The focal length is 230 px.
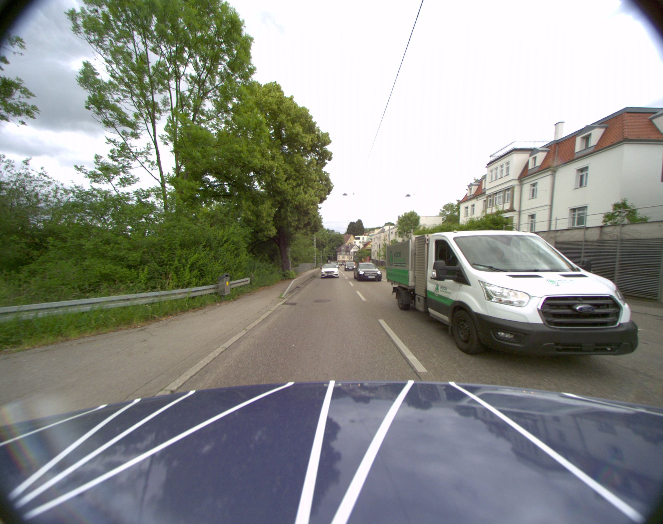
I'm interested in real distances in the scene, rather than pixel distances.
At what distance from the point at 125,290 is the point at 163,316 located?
4.28 feet

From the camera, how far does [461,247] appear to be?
562cm

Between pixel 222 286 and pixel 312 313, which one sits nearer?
pixel 312 313

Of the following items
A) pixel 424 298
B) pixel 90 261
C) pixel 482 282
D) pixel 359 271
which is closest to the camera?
pixel 482 282

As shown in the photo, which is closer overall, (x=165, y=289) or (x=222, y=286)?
(x=165, y=289)

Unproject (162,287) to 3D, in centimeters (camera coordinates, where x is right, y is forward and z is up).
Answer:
(-542, 743, -73)

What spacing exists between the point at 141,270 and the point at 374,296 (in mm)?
8833

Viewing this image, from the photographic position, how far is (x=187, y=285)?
8075 mm

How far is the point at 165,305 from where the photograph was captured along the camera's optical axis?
22.9 feet

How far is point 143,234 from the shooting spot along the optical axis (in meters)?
7.47

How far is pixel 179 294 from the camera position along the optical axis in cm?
745

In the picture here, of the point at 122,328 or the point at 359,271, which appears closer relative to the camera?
the point at 122,328

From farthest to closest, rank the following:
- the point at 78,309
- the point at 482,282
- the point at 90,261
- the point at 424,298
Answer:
1. the point at 90,261
2. the point at 78,309
3. the point at 424,298
4. the point at 482,282

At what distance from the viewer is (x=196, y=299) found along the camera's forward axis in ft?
26.9

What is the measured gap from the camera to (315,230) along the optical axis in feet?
72.1

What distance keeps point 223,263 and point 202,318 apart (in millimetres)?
3423

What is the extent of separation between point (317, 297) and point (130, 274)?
266 inches

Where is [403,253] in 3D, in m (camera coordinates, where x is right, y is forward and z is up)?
(2.01, 6.63, 0.31)

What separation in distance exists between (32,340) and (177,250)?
3830mm

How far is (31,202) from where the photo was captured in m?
16.4

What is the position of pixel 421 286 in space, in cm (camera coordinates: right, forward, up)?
(205, 541, -52)

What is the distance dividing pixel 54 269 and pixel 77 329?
8.49 ft

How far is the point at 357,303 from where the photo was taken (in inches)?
366
